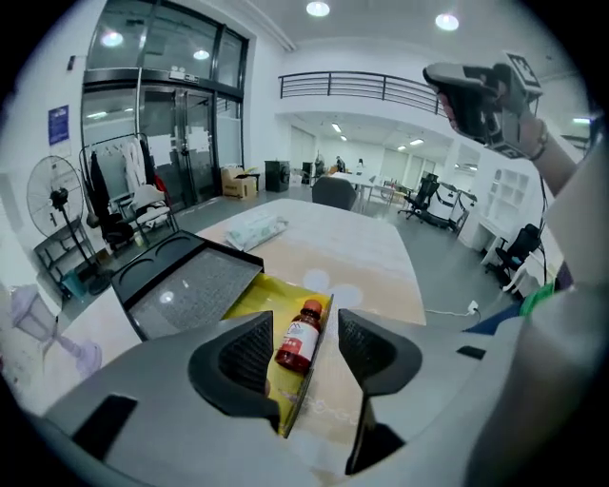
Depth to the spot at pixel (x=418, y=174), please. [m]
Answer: Approximately 5.269 m.
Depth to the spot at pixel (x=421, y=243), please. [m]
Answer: Approximately 2.279 m.
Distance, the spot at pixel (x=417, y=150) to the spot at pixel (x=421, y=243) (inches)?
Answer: Approximately 224.6 in.
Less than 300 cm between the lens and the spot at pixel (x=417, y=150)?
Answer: No.
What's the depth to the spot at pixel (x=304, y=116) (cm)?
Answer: Approximately 428.0 cm.
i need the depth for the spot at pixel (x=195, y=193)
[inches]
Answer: Approximately 111.7 in.
